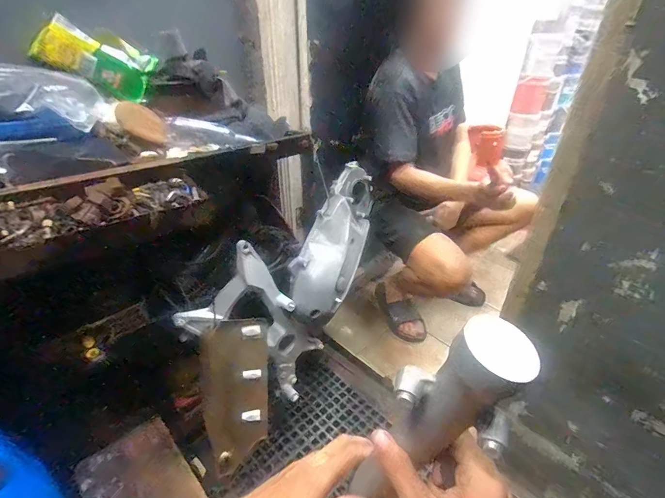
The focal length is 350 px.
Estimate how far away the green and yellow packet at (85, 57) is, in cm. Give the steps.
Edges: (38, 31), (149, 84)
Real size ≈ 23.8 cm
Size in pixels = √((149 - 38)² + (84 - 31)²) = 123 px
Distance = focal length × real size / size in pixels = 350 × 23.8 / 123 = 67.7 cm
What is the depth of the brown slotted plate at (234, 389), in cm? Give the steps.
Edges: (232, 320), (232, 474)
Real size ≈ 31.9 cm
Size in pixels = 474 - 320 = 154 px
Distance = focal length × real size / size in pixels = 350 × 31.9 / 154 = 72.5 cm
